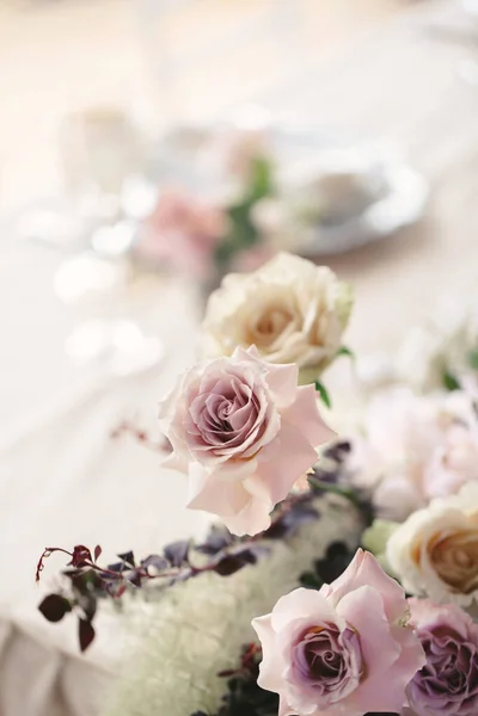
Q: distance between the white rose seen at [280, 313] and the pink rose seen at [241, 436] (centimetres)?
approximately 17.3 centimetres
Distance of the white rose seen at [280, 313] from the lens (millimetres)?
approximately 754 millimetres
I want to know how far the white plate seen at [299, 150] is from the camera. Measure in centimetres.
approximately 164.9 centimetres
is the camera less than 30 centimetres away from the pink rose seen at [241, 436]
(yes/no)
no
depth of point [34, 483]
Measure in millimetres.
approximately 1055 millimetres
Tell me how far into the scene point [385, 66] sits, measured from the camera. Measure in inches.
approximately 81.2 inches
